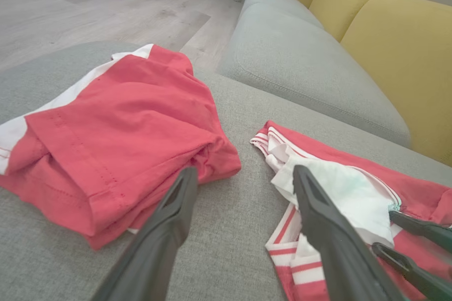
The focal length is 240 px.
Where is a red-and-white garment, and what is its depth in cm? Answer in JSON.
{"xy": [89, 156], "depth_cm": 15.1}
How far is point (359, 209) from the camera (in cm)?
21.5
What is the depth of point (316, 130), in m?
0.36
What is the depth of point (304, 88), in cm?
59.0
